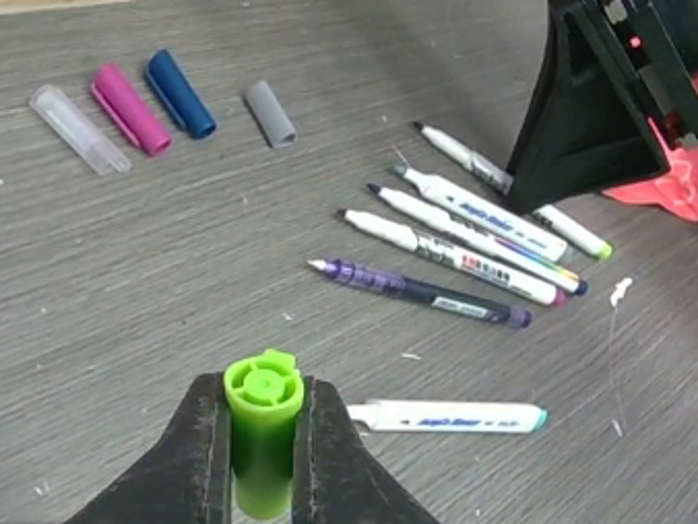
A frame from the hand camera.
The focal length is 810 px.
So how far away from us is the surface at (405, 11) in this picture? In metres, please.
0.492
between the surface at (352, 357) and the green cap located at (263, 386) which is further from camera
surface at (352, 357)
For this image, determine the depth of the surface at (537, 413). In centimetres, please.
36.6
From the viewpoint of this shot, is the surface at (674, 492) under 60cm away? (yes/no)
yes
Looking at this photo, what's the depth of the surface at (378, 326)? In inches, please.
13.9
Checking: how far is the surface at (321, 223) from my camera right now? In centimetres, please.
36.5
